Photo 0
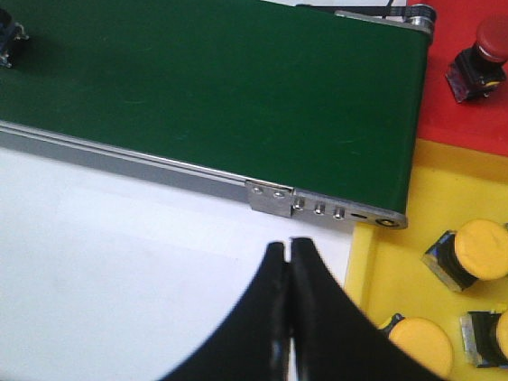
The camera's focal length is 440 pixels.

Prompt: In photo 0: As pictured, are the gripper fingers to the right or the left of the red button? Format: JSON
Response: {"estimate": "left"}

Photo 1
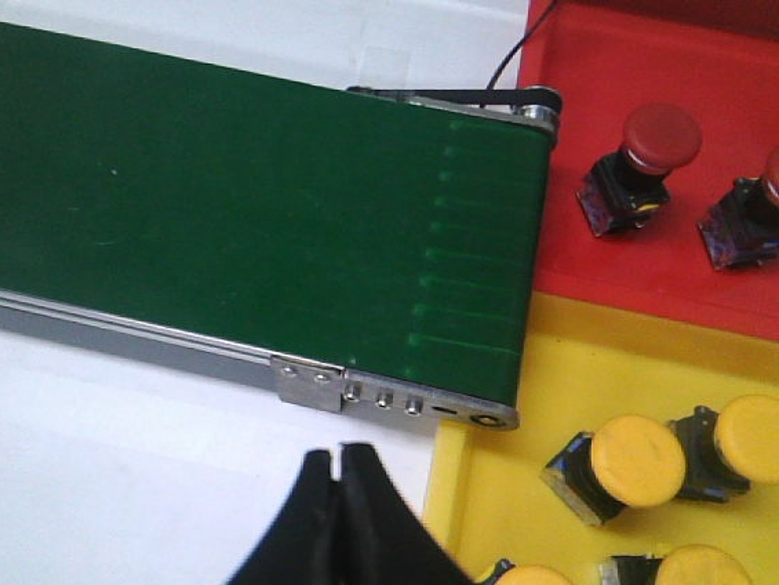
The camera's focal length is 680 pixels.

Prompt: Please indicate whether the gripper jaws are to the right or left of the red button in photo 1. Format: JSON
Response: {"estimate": "left"}

